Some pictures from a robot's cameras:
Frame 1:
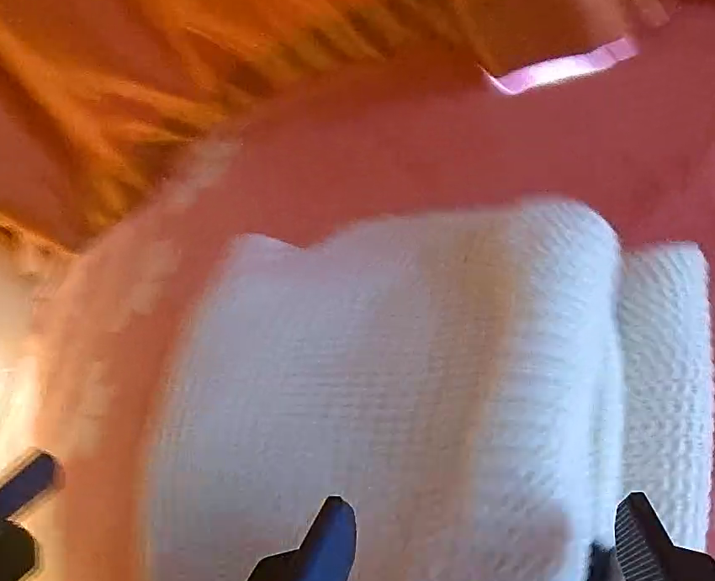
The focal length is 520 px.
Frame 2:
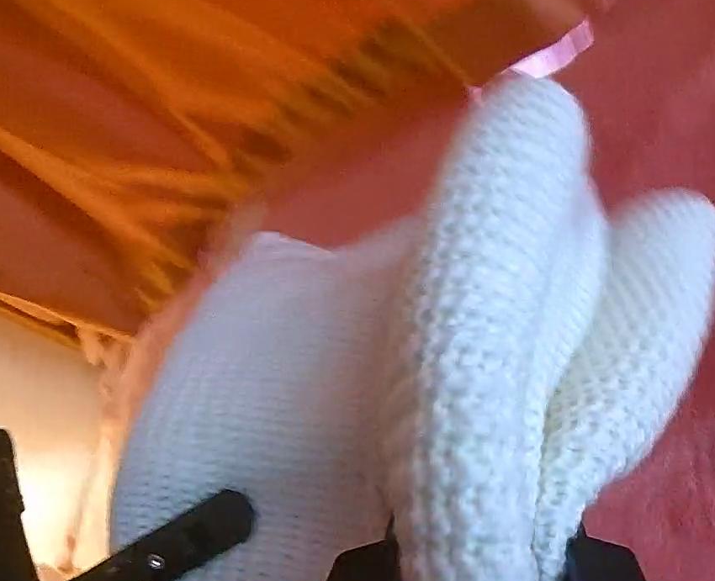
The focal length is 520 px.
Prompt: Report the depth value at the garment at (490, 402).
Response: 0.094 meters

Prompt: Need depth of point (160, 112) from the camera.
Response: 0.513 meters

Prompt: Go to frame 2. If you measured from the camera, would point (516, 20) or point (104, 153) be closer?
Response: point (516, 20)

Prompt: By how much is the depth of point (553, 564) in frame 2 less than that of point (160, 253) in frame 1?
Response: 0.419 meters

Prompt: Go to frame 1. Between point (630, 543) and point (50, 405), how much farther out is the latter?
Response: 0.426 meters

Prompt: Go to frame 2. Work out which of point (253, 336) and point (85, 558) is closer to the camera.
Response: point (253, 336)

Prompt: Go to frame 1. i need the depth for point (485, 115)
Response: 0.334 meters

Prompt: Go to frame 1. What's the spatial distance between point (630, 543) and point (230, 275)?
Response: 0.204 meters

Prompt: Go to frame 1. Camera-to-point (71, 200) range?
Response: 0.629 meters

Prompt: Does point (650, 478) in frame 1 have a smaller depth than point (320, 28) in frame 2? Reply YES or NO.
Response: YES

